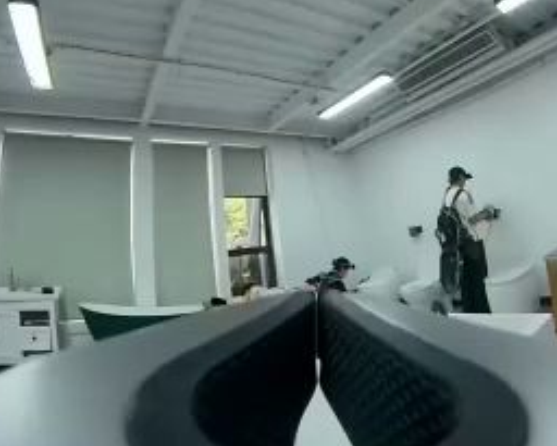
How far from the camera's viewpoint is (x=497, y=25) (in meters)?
2.328

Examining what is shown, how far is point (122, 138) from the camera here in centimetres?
365.7

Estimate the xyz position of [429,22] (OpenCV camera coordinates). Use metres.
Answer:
(1.327, -1.698, 2.307)

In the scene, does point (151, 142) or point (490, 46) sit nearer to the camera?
point (490, 46)

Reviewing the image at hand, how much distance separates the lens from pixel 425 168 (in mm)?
3886

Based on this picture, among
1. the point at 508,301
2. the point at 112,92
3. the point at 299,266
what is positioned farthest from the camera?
the point at 299,266

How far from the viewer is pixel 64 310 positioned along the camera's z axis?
3.312 m

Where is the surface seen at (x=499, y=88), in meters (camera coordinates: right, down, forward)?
(2.401, -1.353, 2.873)

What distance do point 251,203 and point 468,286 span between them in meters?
2.831

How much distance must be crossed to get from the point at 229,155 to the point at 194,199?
76.0cm

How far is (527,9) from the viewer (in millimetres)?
2085

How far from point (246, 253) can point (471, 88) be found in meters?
3.437

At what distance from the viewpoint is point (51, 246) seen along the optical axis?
10.780ft

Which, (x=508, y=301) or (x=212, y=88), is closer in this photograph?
(x=508, y=301)

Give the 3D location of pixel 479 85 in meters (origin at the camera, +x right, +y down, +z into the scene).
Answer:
(2.224, -1.416, 2.986)

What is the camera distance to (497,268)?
10.640 ft

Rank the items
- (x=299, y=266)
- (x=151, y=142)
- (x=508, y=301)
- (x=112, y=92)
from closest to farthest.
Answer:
(x=508, y=301), (x=112, y=92), (x=151, y=142), (x=299, y=266)

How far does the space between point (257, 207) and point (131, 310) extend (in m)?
2.076

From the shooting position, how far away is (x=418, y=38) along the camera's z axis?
2525mm

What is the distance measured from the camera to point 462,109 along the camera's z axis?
3.307m

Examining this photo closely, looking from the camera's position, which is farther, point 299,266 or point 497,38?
point 299,266

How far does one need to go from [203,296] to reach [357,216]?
8.374ft

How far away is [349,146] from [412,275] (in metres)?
1.988
